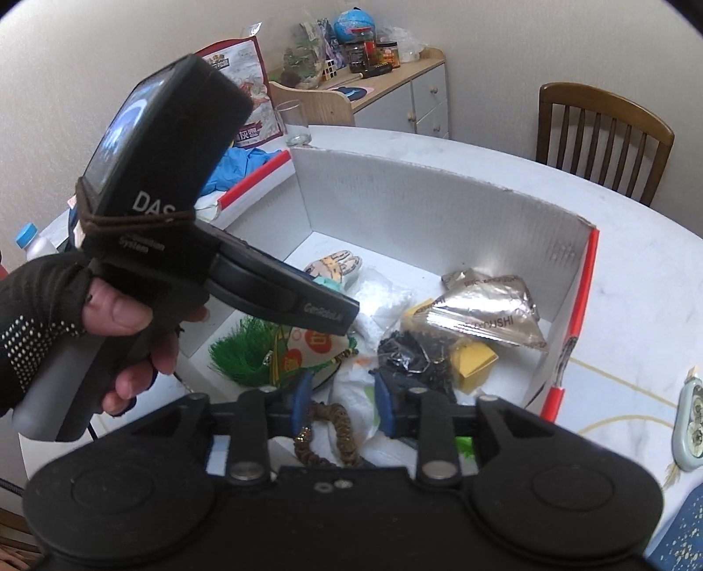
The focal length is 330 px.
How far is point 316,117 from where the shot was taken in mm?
599

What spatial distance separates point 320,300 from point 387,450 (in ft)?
0.376

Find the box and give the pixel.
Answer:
[440, 211]

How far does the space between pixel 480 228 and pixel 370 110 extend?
0.515 meters

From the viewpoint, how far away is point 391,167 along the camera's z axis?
24.6 centimetres

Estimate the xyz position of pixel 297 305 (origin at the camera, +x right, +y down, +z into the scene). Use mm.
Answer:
(-19, 2, 129)

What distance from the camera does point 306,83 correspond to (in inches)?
27.22

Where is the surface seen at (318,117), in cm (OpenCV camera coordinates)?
(-5.4, -37.6, 59.6)

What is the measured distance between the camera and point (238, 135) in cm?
56.9

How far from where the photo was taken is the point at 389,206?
0.277 m

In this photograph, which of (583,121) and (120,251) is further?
(583,121)

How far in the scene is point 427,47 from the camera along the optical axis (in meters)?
0.810

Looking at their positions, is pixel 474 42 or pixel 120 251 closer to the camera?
pixel 120 251

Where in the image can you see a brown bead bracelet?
(334, 433)

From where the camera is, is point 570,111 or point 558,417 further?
point 570,111

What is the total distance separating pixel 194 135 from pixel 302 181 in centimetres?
24.3

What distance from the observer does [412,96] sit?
0.736m

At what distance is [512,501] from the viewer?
0.044 meters

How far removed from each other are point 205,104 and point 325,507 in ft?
0.364
